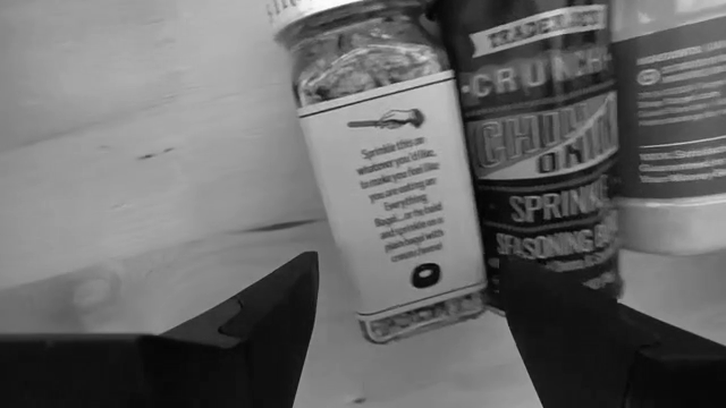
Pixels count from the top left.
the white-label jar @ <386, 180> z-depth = 4 in.
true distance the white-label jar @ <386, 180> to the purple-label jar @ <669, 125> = 3 in.
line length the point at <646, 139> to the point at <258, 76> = 5 in.
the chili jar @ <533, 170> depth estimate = 4 in.
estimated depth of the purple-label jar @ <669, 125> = 4 in.
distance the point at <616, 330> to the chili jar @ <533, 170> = 2 in.
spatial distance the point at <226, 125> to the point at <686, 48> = 5 in.
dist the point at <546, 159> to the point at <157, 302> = 6 in.
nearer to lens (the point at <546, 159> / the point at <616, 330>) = The point at <616, 330>.
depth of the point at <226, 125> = 5 in.
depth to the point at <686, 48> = 4 in.
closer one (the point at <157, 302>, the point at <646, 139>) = The point at <646, 139>.
